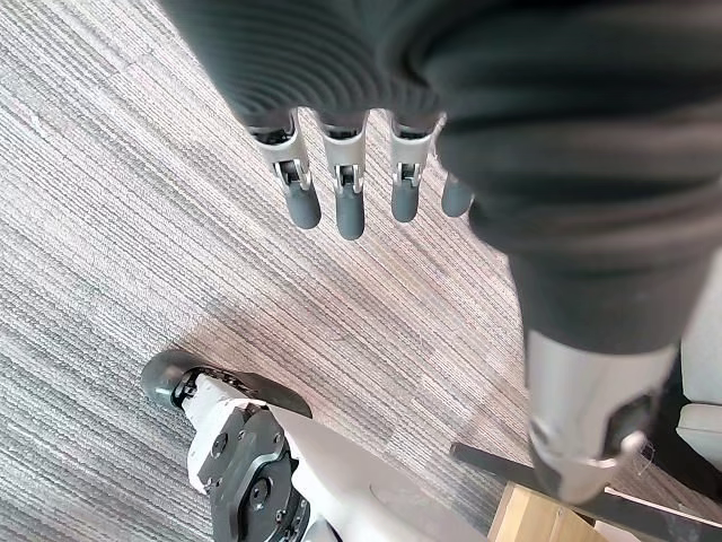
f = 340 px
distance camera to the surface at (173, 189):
42.7 centimeters
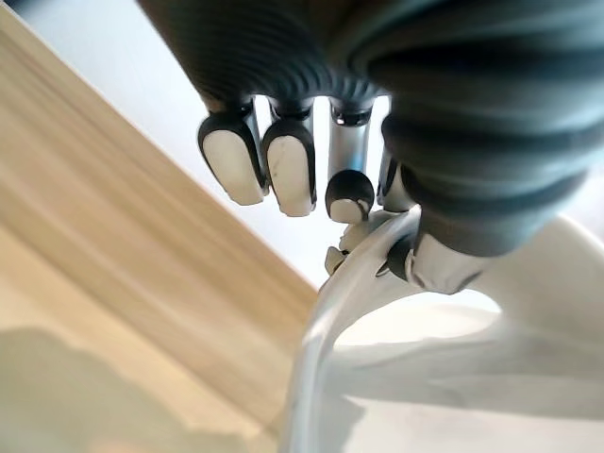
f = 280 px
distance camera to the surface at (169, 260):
12.1 centimeters
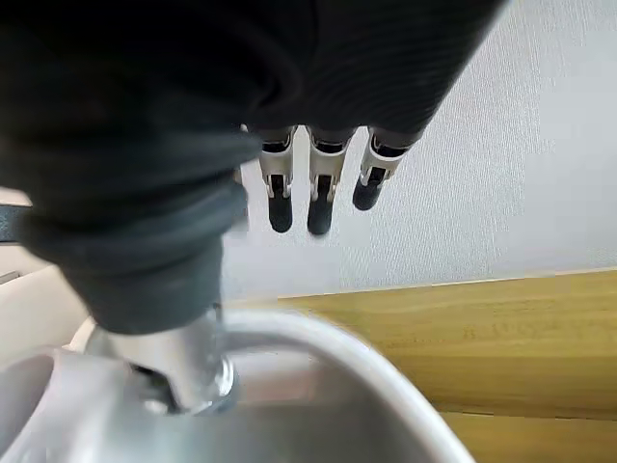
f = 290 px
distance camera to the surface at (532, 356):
15.4 centimeters
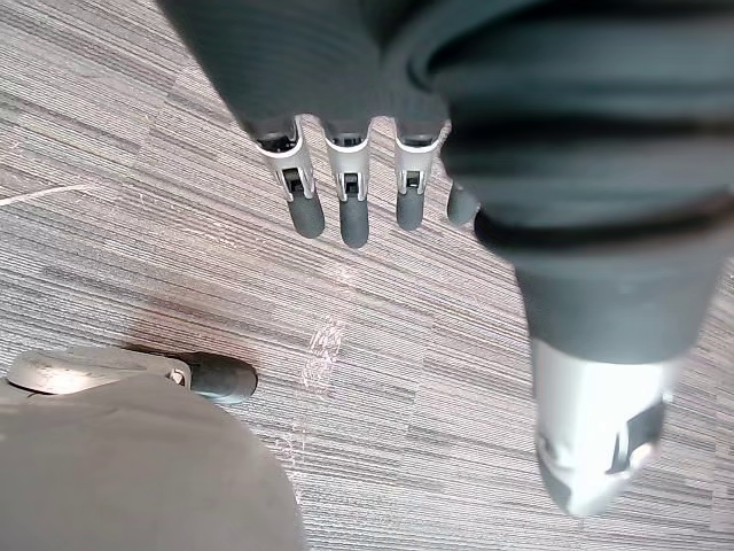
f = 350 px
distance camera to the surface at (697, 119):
4.2 centimeters
